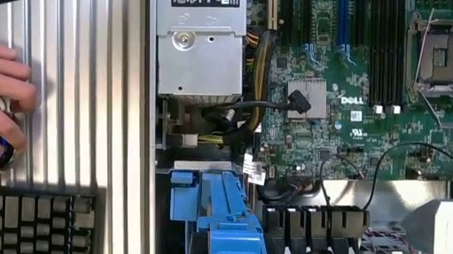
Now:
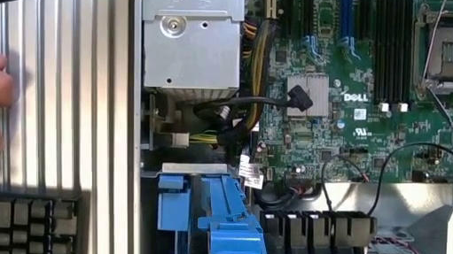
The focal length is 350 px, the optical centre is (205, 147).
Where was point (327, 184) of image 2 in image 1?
[325, 181]
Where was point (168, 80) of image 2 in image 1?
[179, 88]
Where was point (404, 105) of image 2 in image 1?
[397, 107]
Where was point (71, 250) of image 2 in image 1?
[89, 242]
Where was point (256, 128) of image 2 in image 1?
[259, 130]
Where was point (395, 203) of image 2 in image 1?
[391, 199]
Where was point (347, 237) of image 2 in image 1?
[342, 229]
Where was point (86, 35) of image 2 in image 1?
[102, 44]
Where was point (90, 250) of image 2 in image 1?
[106, 242]
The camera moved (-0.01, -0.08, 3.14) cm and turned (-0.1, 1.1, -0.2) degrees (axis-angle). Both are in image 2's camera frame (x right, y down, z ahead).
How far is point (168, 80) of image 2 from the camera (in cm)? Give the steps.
In image 1: (179, 88)
Lens distortion: small
Without the rotation = (179, 88) rotated by (0.1, -1.1, 0.2) degrees = (172, 87)
Parallax in y = 87 − 80 = 7 px, too small to triangulate
Depth ≈ 22.7 cm
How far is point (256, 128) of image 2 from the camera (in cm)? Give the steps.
In image 1: (259, 130)
Lens distortion: small
Without the rotation = (259, 130) rotated by (0.1, -1.1, 0.2) degrees = (252, 130)
Parallax in x = 252 − 256 = -4 px, too small to triangulate
Depth ≈ 32.7 cm
